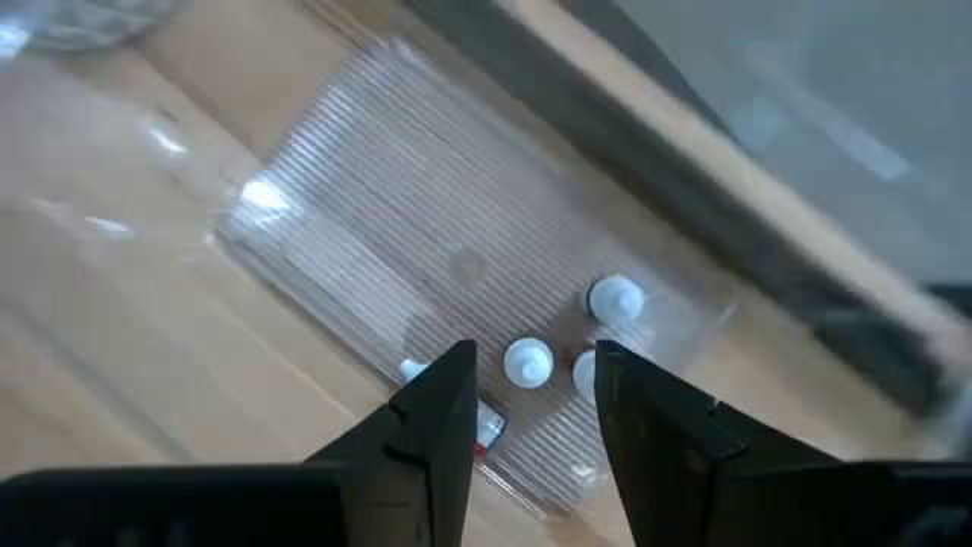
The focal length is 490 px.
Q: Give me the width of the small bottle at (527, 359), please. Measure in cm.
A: A gripper closing on the small bottle at (527, 359) needs an opening of about 2.1 cm.
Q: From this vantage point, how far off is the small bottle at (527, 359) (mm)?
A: Looking through the camera, the small bottle at (527, 359) is about 212 mm away.
